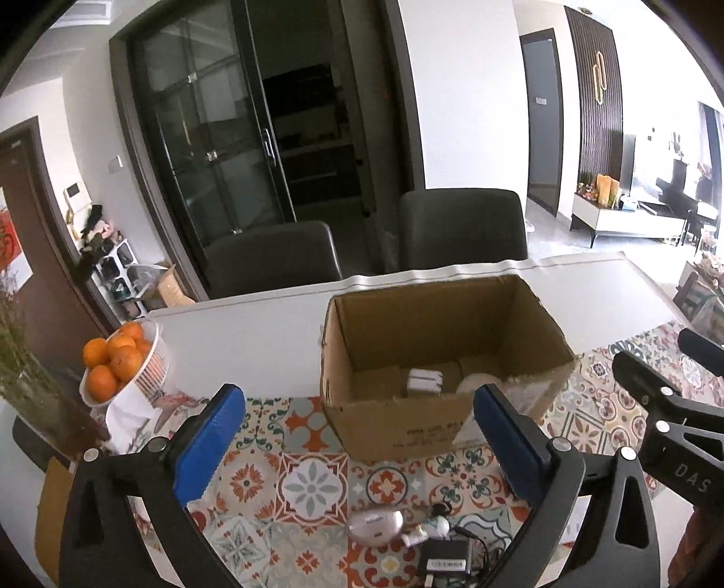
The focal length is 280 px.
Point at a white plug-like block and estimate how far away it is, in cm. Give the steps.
Position in the image: (422, 382)
Endpoints: (407, 380), (442, 382)
Apparent size = sqrt((442 - 407)^2 + (382 - 380)^2) = 35 px
Physical size: about 4.3 cm
Depth = focal length * physical size / apparent size = 280 * 4.3 / 35 = 34.4 cm
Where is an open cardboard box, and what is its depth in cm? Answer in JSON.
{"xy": [389, 420], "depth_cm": 22.2}
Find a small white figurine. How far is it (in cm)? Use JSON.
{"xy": [427, 531], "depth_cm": 20.9}
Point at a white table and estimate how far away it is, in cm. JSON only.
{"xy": [253, 343], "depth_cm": 50.8}
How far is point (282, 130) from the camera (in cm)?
259.8
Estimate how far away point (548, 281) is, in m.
0.51
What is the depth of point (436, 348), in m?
0.37
